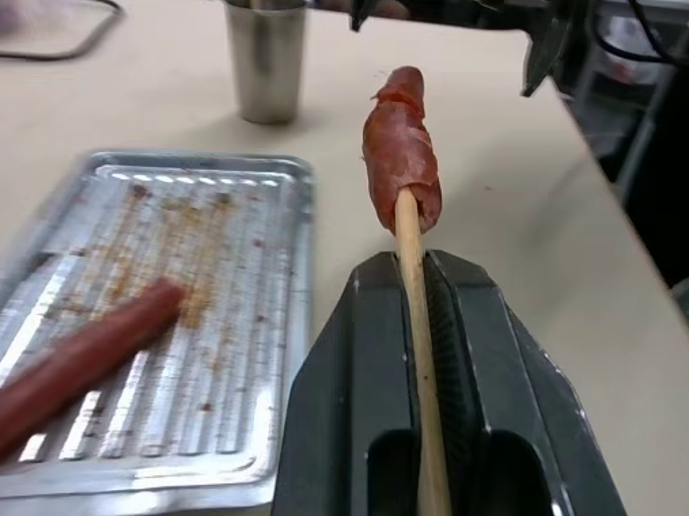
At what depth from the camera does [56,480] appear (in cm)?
18.3

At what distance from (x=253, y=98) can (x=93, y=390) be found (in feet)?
0.879

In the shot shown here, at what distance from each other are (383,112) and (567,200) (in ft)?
0.817

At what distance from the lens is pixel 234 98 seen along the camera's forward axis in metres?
0.465

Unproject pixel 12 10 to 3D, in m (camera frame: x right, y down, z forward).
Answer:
(-0.341, -0.256, 0.551)

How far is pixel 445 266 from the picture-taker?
0.278 ft

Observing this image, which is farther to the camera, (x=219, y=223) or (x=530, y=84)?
(x=219, y=223)

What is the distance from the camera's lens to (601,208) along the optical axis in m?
0.357

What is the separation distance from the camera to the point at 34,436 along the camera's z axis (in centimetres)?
19.6

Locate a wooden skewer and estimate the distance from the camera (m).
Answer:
[412, 265], 0.098 m

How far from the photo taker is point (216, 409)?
210 millimetres

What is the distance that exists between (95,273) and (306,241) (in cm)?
10.5

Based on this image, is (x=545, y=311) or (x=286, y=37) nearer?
(x=545, y=311)

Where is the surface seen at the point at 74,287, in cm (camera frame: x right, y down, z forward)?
(-12.8, 1.4, 25.8)

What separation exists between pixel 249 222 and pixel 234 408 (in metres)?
0.124

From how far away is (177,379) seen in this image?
220mm

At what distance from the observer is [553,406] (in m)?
0.062
